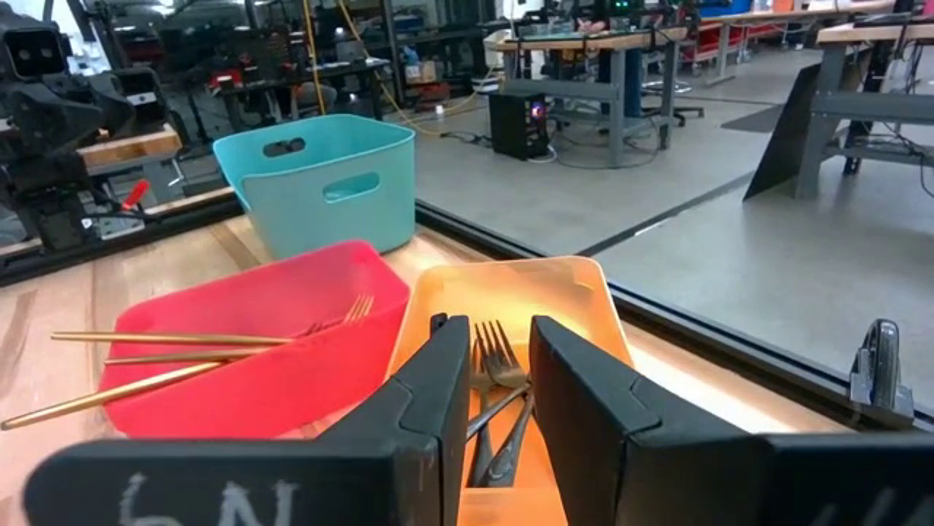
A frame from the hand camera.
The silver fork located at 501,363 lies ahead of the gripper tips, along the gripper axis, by 6.4 in.
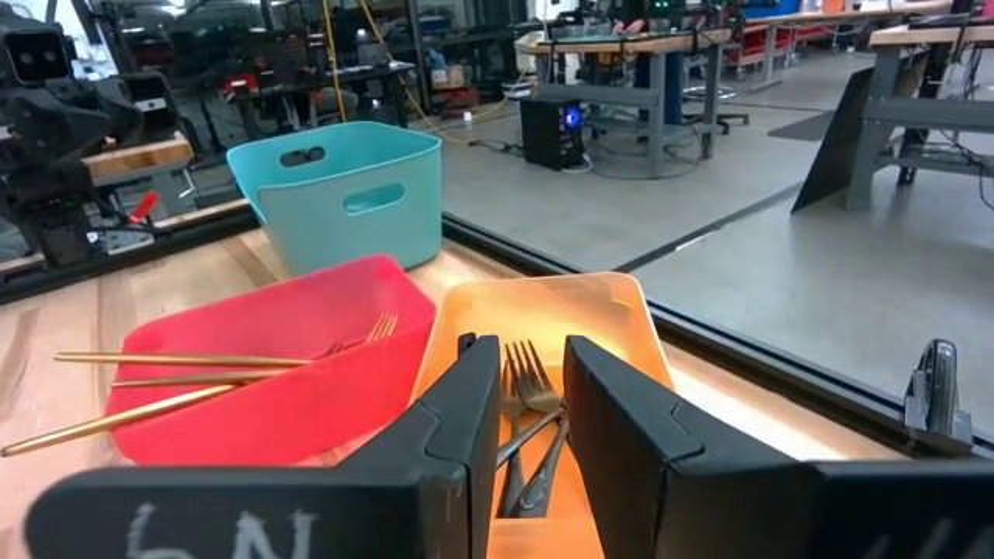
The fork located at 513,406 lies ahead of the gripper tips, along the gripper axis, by 5.9 in.
